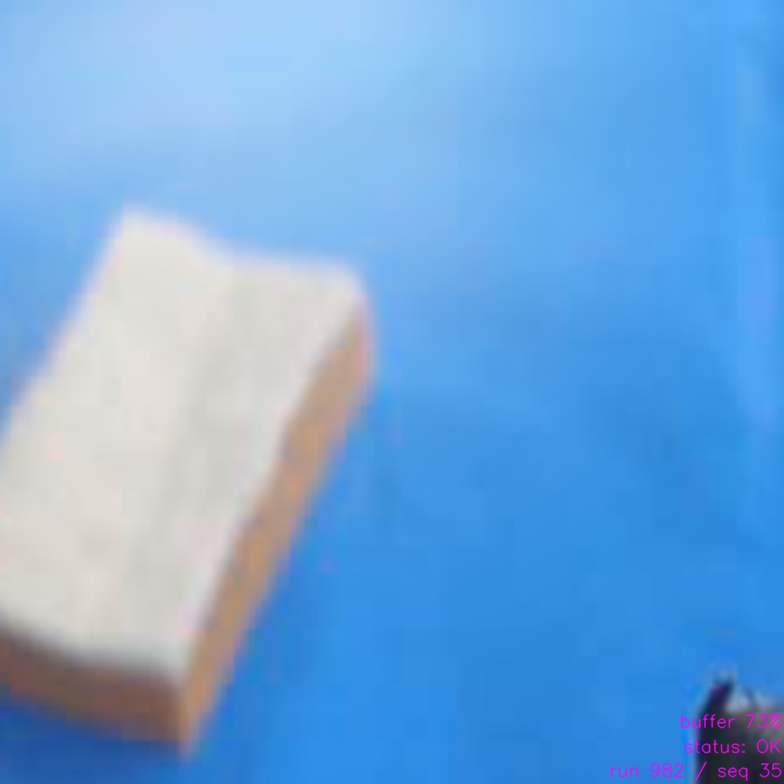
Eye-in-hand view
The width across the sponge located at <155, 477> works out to 63 millimetres.
